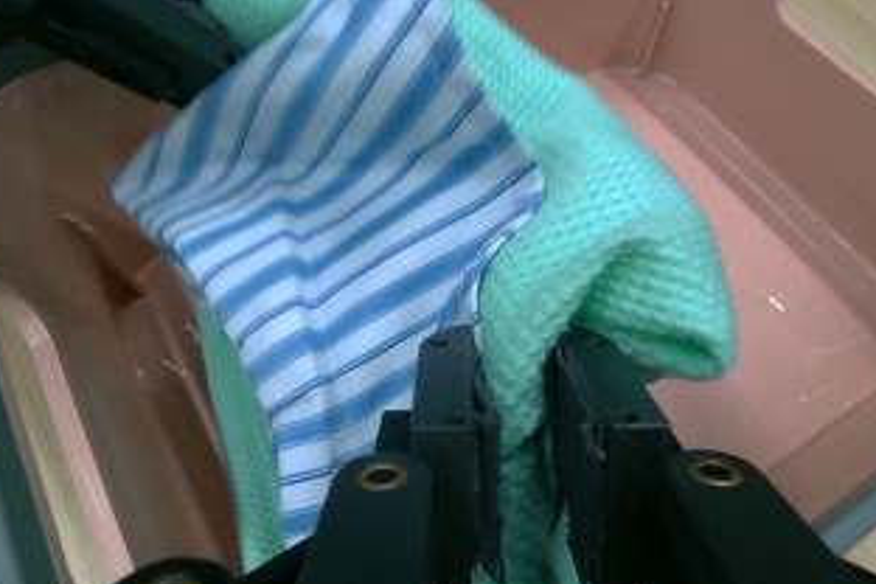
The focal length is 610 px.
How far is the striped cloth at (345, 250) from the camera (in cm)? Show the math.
Actual span ≈ 6.3 cm
Opposite edges: (218, 314), (529, 158)
Span in pixels = √((529 − 218)² + (314 − 158)²) = 348 px
Depth = focal length × actual span ÷ span in pixels = 610 × 6.3 ÷ 348 = 11.0 cm
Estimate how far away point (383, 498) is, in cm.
6.5
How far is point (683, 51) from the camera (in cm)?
25.6
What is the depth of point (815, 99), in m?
0.219
